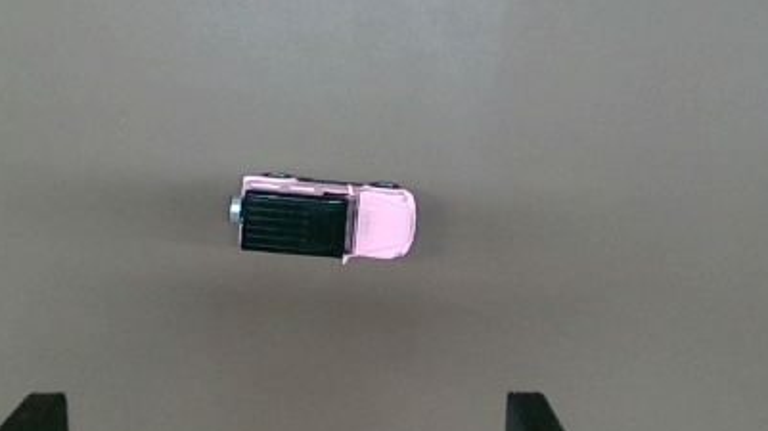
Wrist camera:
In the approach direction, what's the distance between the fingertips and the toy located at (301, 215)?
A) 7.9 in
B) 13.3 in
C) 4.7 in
B

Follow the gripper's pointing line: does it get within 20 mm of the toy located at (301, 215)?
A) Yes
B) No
B

